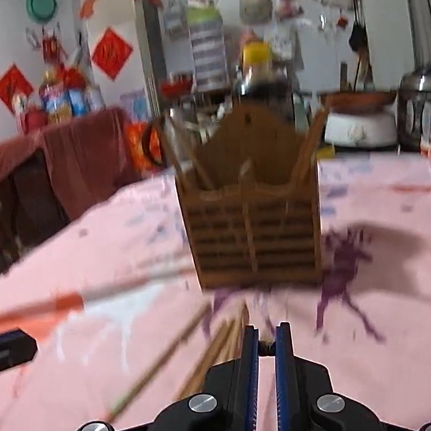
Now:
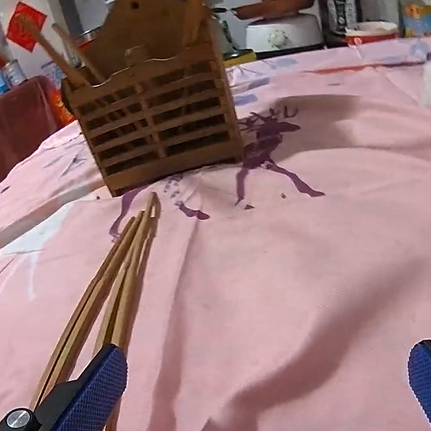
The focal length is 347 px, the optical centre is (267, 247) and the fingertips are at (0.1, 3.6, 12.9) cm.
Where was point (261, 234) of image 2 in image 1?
[333, 368]
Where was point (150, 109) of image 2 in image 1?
[251, 227]
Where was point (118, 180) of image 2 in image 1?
[210, 278]
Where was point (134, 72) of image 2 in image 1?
[244, 196]
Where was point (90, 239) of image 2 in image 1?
[183, 330]
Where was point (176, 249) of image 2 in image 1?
[264, 365]
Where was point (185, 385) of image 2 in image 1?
out of view
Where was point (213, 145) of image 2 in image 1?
[300, 269]
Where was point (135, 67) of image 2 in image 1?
[246, 192]
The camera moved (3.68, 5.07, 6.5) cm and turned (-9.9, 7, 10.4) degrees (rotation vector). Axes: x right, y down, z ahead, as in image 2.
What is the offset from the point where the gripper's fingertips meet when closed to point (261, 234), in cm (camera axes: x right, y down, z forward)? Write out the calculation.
Same point in image 1: (333, 368)
Lens distortion: too large to triangulate
Estimated depth ≈ 21.7 cm
Right of the camera = (x − centre x) × depth ÷ focal length = (261 − 267) × 21.7 ÷ 347 = -0.4 cm
Down from the camera = (y − centre y) × depth ÷ focal length = (234 − 247) × 21.7 ÷ 347 = -0.8 cm
From the fingertips = (right, down, depth) − fingertips = (-0.4, -0.8, 21.7) − (0.1, 3.6, 12.9) = (-0.5, -4.4, 8.8) cm
Between the fingers? no
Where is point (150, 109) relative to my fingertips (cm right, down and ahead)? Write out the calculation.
Same point in image 1: (251, 227)
Lens distortion: too large to triangulate
Estimated depth ≈ 28.0 cm
Right of the camera ≈ -10.5 cm
Down from the camera ≈ -12.4 cm
From the fingertips = (right, down, depth) − fingertips = (-10.5, -12.4, 28.0) − (0.1, 3.6, 12.9) = (-10.6, -16.0, 15.1) cm
Between the fingers? no
